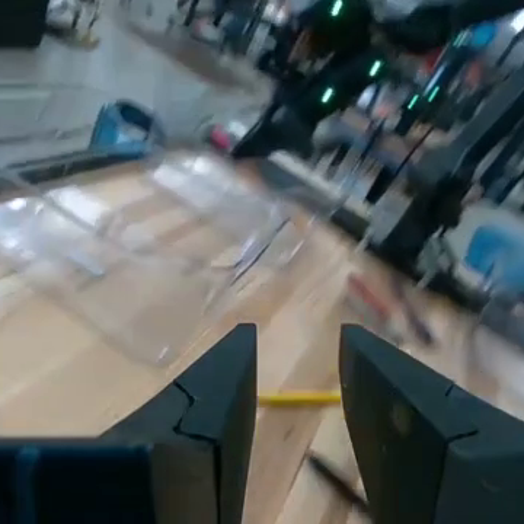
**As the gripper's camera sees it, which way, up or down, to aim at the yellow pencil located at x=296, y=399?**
down

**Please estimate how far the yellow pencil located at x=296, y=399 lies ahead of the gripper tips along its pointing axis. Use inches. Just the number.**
9.2

